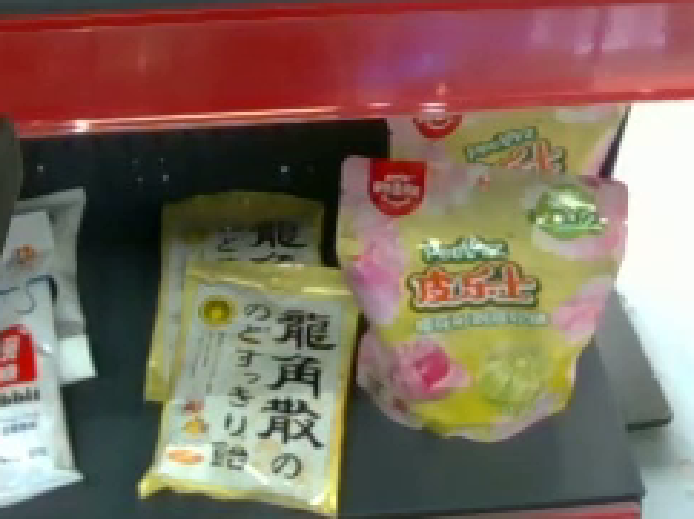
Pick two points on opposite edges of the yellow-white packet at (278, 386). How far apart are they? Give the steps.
Actual span ≈ 12.4 cm
Edges: (176, 376), (345, 394)
Span in the image = sqrt((345 - 176)^2 + (394 - 376)^2) = 170 px
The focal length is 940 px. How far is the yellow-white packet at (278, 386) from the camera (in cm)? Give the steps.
Depth = focal length * actual span / span in the image = 940 * 12.4 / 170 = 68.6 cm
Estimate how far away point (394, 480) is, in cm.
66.3
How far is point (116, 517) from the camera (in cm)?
62.9
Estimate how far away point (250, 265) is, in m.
0.753
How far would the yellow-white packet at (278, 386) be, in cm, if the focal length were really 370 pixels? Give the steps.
Depth = focal length * actual span / span in the image = 370 * 12.4 / 170 = 27.0 cm
